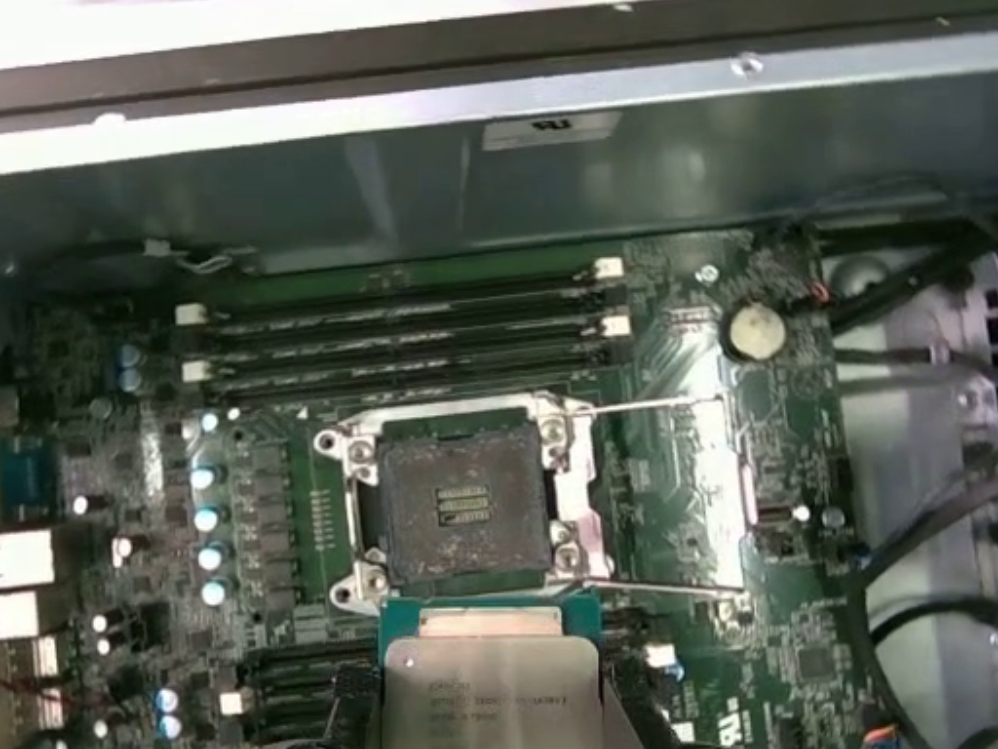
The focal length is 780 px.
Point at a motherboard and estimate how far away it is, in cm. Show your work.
Location: (269, 455)
Opposite edges: (57, 549), (851, 500)
Size in the image = sqrt((851 - 57)^2 + (549 - 500)^2) = 796 px
True size ≈ 28.4 cm
Distance = focal length * true size / size in the image = 780 * 28.4 / 796 = 27.8 cm
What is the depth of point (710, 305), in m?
0.287
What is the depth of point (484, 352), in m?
0.284
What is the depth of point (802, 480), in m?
0.285
